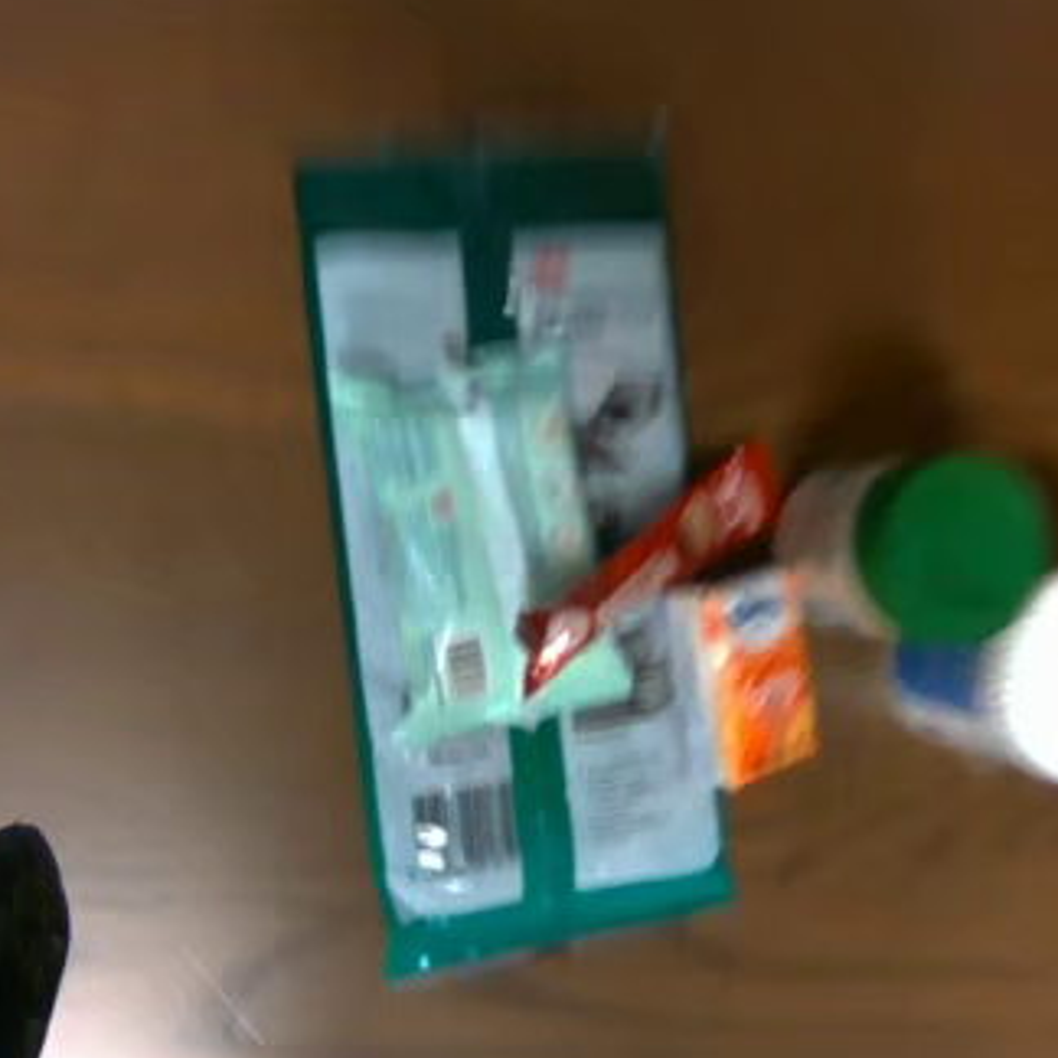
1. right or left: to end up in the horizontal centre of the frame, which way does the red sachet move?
Left
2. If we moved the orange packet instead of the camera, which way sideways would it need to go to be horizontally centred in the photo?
Left
